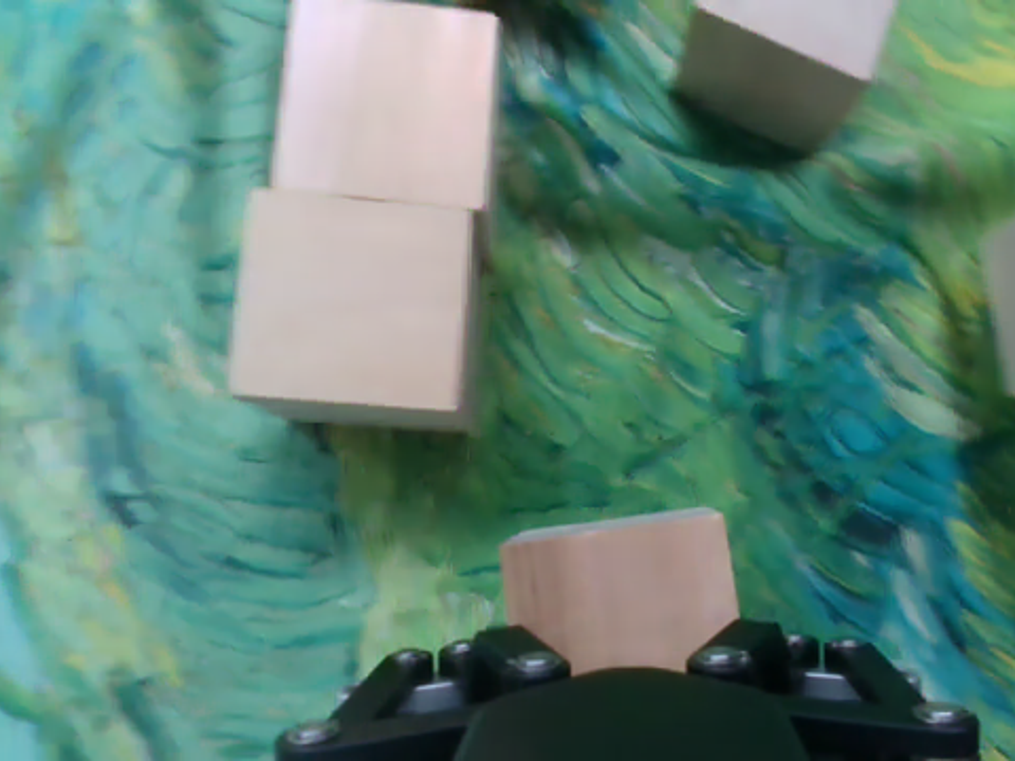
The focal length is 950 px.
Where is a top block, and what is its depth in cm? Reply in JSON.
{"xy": [388, 115], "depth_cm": 29.3}
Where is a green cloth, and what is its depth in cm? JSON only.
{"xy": [739, 358], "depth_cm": 33.0}
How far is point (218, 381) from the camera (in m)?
0.34
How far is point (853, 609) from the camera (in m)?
0.31
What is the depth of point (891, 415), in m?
0.32
